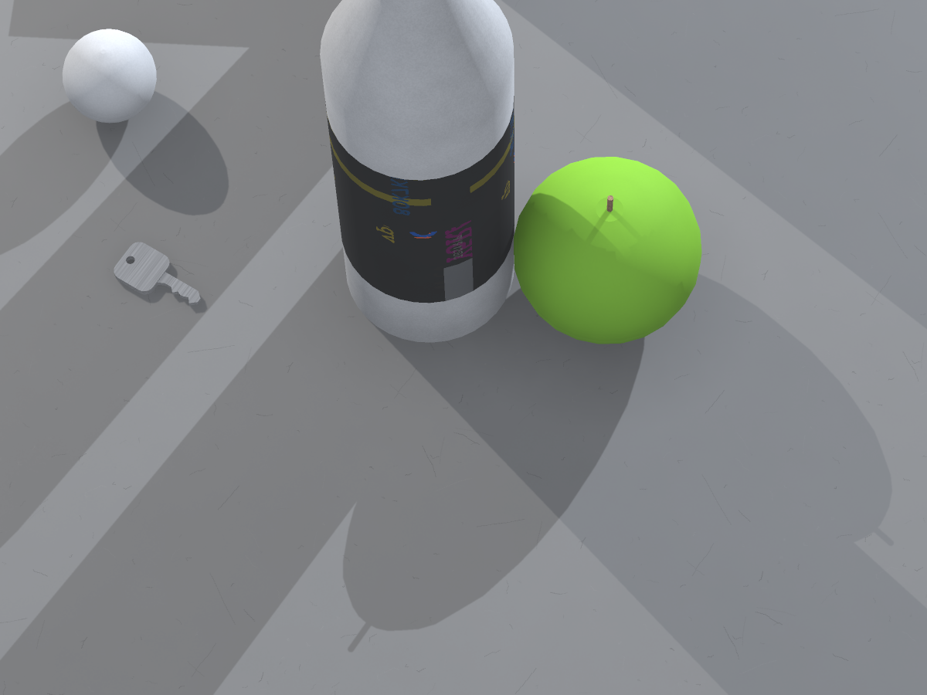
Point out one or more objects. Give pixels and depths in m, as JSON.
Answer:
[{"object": "ball", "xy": [109, 76], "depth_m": 1.290}]

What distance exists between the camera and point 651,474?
124.6 cm

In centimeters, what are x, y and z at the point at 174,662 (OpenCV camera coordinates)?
(-12.2, 13.3, 121.3)

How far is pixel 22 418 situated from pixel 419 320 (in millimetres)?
180

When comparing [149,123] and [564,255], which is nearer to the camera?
[564,255]

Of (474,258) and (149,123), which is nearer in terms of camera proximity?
(474,258)

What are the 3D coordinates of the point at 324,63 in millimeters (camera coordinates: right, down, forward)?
(-54, -111, 1117)

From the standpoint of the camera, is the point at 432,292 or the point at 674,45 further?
the point at 674,45

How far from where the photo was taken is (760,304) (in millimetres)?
1280

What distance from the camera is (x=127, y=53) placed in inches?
50.97

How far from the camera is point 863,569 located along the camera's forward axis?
4.019ft

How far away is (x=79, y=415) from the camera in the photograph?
1.262 m

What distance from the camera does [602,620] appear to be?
121.7 centimetres

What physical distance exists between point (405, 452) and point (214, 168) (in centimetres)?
16.8

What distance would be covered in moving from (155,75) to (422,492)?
233 millimetres

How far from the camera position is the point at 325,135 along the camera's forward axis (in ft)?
4.334

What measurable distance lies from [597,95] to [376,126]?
242 millimetres

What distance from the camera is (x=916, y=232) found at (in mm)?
1294
